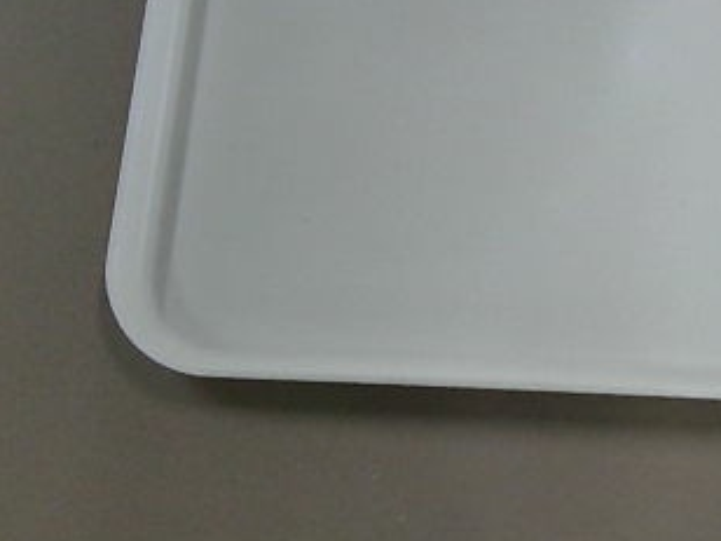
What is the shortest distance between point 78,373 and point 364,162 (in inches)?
4.16

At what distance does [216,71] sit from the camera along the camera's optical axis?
0.354 meters

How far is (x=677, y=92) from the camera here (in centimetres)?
32.7

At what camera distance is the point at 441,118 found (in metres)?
0.337

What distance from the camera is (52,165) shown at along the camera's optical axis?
354 millimetres

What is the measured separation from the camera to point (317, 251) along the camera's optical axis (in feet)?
1.084

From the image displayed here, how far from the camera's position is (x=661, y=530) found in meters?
0.289

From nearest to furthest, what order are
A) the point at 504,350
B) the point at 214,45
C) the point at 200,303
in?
1. the point at 504,350
2. the point at 200,303
3. the point at 214,45

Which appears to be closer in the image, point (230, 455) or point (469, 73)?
point (230, 455)

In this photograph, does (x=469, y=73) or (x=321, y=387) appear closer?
(x=321, y=387)

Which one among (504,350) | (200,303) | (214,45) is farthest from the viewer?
(214,45)

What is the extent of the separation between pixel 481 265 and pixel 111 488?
12.5 cm

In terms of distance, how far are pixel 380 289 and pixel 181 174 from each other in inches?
2.89

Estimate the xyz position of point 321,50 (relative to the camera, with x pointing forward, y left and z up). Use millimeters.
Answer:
(351, 12, 70)

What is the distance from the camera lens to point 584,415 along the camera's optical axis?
0.302m

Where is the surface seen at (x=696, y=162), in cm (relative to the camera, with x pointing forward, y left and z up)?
(31.9, -10.1, 3.3)

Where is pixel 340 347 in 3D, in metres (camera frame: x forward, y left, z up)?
(0.320, 0.006, -0.023)

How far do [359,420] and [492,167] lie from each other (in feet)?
0.284

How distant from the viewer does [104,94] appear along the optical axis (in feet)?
1.177

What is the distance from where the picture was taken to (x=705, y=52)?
12.95 inches

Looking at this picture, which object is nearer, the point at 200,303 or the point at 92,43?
the point at 200,303

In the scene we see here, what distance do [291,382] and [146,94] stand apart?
103 mm

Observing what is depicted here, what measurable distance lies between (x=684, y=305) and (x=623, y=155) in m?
0.050
